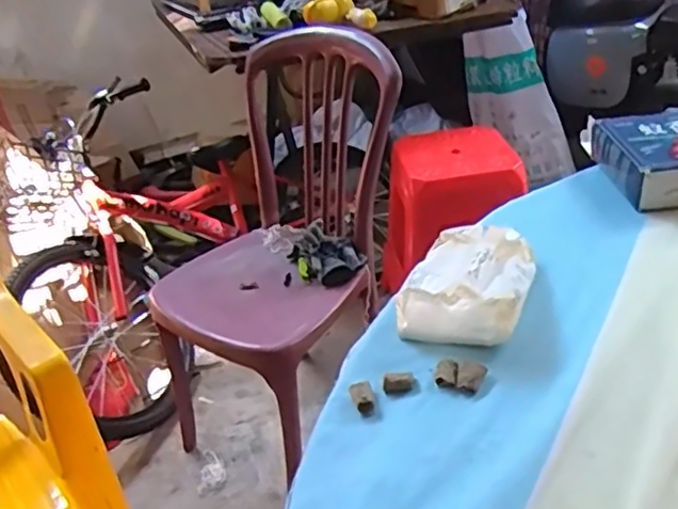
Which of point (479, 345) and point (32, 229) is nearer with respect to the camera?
point (479, 345)

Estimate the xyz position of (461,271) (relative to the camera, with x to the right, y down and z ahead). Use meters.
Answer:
(0.107, 0.015, 0.573)

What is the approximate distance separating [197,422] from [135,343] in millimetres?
292

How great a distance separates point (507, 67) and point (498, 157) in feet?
2.39

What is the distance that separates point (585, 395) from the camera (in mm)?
482

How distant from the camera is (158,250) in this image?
2.50 m

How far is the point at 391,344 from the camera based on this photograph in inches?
22.47

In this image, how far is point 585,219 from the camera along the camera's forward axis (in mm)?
711

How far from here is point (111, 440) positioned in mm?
1657

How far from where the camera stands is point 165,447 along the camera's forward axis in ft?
5.50

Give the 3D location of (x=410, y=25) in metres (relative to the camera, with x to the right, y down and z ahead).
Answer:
(0.201, -0.639, 1.832)

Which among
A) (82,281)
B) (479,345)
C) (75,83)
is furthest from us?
(75,83)

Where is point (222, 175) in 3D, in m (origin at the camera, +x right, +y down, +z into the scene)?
(-0.376, -0.256, 2.175)

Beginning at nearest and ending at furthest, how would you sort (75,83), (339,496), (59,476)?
(339,496)
(59,476)
(75,83)

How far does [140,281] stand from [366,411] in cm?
152.2

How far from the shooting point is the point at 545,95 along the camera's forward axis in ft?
7.39

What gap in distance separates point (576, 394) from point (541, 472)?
7.8 cm

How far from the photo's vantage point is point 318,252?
4.584ft

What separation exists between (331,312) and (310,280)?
136 millimetres

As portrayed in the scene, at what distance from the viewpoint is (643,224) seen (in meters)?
0.67

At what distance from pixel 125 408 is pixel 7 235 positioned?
58.5cm

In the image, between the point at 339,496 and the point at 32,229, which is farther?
the point at 32,229

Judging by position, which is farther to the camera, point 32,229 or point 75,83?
point 75,83
